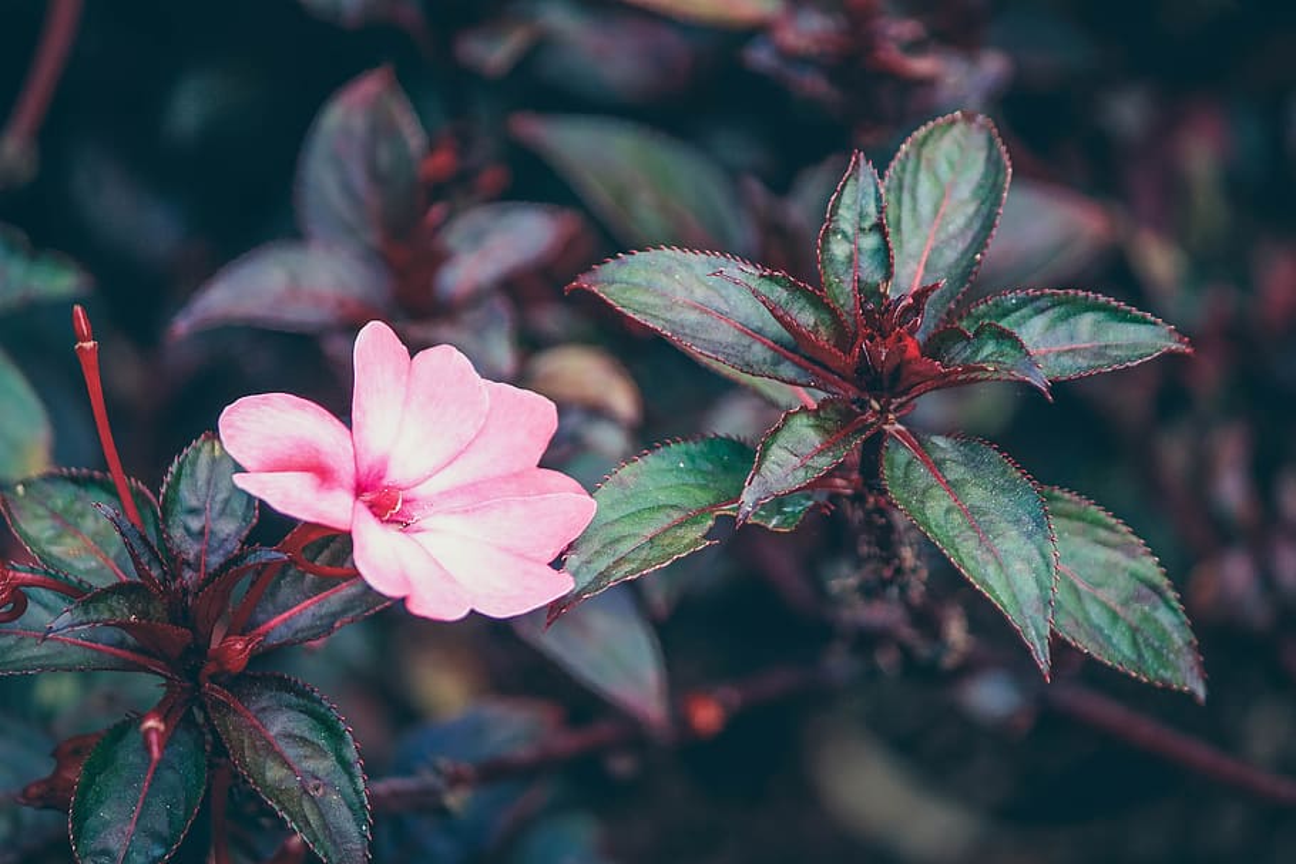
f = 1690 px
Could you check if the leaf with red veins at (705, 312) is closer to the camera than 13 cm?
no
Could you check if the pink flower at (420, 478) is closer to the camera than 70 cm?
yes
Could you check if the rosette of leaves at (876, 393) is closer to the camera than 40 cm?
yes
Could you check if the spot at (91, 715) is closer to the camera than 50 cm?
yes
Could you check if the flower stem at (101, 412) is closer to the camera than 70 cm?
yes
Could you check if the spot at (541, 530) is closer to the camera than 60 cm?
yes
